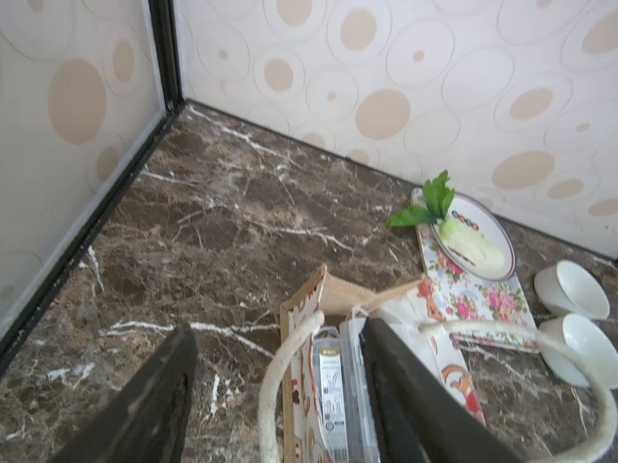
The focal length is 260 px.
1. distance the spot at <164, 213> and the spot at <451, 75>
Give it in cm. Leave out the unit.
53.9
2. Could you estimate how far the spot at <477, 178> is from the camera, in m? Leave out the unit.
0.641
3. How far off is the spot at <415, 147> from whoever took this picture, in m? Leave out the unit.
0.598
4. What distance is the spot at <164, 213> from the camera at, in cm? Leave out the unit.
39.7
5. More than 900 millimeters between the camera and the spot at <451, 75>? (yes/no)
No.
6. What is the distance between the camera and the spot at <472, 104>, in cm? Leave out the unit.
51.6
